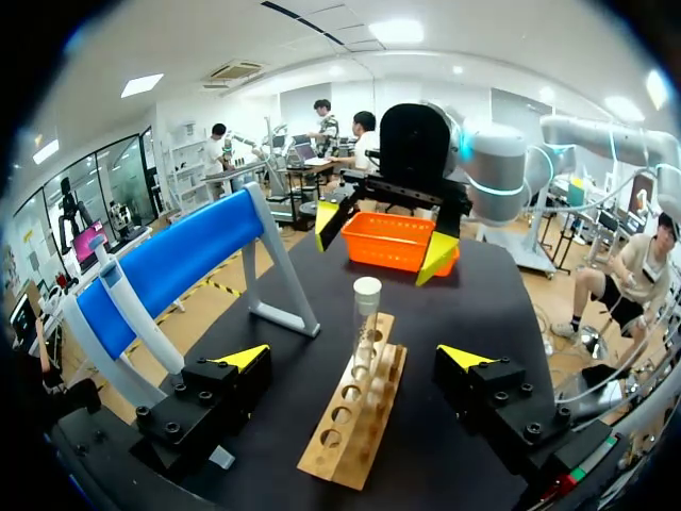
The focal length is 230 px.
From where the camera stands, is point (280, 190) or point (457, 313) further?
point (280, 190)

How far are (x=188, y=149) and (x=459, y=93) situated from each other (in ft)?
18.853

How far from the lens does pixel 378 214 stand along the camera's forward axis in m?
0.649

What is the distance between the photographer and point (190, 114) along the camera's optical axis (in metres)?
2.926

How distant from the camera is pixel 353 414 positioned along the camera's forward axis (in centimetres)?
20.1

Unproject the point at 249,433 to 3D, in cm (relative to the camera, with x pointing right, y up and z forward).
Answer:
(-14.7, -24.3, 23.5)

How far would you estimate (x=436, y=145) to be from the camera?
17.4 cm

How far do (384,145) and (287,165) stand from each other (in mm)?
2434

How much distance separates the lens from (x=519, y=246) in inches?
78.08

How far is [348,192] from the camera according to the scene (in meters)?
0.212

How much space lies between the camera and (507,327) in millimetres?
380

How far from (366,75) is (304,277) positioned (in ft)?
17.227

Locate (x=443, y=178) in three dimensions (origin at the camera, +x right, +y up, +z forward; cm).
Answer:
(9.2, 8.7, 20.0)

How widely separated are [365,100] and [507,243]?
446.1cm

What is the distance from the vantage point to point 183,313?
1456 mm

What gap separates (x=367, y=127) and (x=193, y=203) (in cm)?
367.0

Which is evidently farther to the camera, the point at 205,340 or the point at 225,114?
the point at 225,114

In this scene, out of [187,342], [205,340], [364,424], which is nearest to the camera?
[364,424]

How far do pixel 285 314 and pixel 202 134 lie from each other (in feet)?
16.709

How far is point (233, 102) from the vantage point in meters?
3.745

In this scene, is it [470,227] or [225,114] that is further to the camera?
[225,114]

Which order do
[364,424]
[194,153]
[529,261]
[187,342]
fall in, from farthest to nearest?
[194,153] > [529,261] > [187,342] > [364,424]

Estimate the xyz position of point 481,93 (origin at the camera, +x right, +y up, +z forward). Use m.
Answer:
(2.822, 3.742, 3.180)
